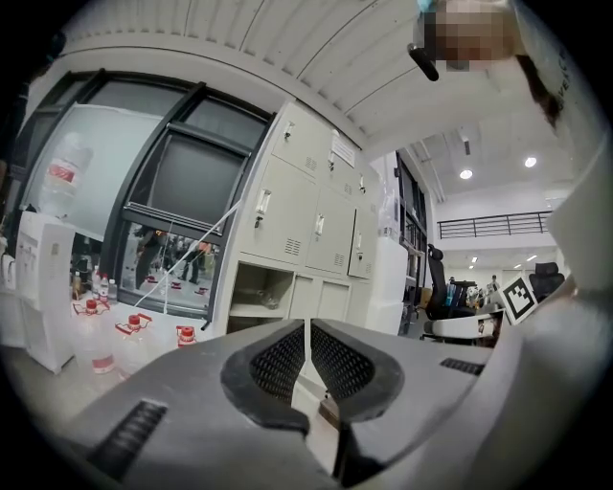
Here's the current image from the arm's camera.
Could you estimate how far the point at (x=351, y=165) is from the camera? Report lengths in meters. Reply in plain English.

The camera is separated from the point at (x=351, y=165) by 0.910 m.

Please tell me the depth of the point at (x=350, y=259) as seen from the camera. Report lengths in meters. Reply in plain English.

Measured from the camera, the point at (x=350, y=259) is 0.838 m away.

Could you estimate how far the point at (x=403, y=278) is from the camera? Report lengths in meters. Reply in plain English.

The distance from the camera to the point at (x=403, y=278) is 1.202 m.

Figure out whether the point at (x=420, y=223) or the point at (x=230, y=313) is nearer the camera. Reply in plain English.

Of the point at (x=230, y=313) and the point at (x=420, y=223), the shallower in depth is the point at (x=230, y=313).

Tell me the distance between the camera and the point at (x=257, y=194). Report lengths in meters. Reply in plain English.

From the viewpoint of this photo, the point at (x=257, y=194) is 0.549 m away.

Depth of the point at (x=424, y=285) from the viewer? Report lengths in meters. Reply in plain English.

Seen from the camera, the point at (x=424, y=285) lies at a depth of 4.242 m.

